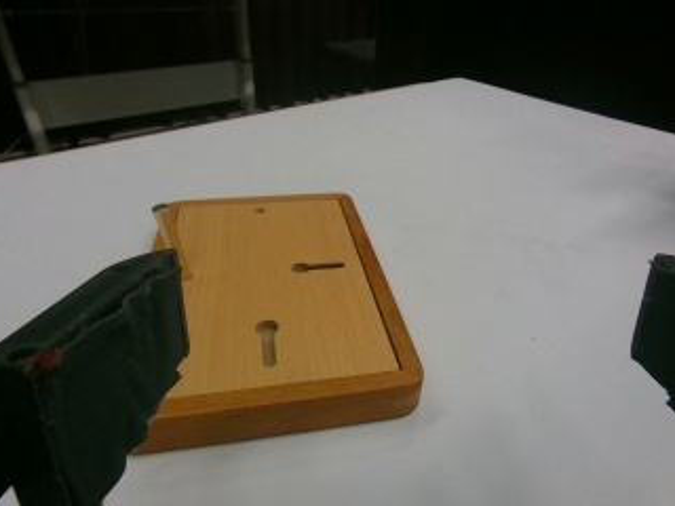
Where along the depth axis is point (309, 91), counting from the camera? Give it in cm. 243.3
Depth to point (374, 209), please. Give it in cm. 34.9
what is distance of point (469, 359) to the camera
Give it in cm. 22.1
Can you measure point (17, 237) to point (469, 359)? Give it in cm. 29.0
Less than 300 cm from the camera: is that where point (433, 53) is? yes
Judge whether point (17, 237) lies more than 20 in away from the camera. no
